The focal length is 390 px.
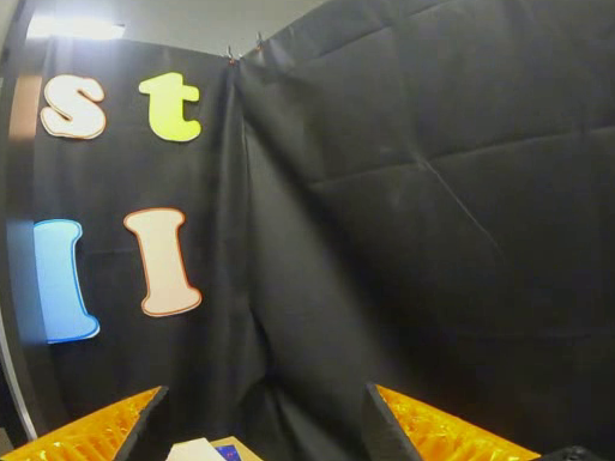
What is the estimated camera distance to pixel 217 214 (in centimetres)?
108.8

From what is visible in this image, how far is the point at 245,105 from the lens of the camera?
1159mm

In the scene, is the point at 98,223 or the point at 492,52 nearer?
the point at 492,52

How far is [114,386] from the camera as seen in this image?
0.752 metres

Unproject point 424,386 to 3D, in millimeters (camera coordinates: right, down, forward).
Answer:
(251, 365, 708)

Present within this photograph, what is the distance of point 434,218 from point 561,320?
32.6cm

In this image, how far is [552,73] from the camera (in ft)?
1.717

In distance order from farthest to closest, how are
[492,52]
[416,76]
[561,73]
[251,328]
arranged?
[251,328] > [416,76] > [492,52] > [561,73]

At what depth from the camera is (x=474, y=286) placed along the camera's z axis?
2.121 feet

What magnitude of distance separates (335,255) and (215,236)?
0.378 meters

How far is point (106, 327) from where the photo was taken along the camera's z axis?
0.778 meters

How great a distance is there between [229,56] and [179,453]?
4.703 ft

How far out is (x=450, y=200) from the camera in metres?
0.682

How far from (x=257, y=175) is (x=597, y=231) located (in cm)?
87.6

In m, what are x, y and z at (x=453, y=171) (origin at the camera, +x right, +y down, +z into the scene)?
(0.278, -0.124, 0.676)

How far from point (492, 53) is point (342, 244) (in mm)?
574

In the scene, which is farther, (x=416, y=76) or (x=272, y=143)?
(x=272, y=143)

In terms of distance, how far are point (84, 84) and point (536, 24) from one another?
3.636 ft

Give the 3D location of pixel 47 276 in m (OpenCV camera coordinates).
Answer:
(-0.530, 0.108, 0.644)

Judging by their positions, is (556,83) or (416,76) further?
(416,76)

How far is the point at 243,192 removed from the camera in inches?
44.12

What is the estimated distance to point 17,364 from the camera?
0.267 metres

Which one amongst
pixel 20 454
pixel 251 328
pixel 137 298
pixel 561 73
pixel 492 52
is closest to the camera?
pixel 20 454
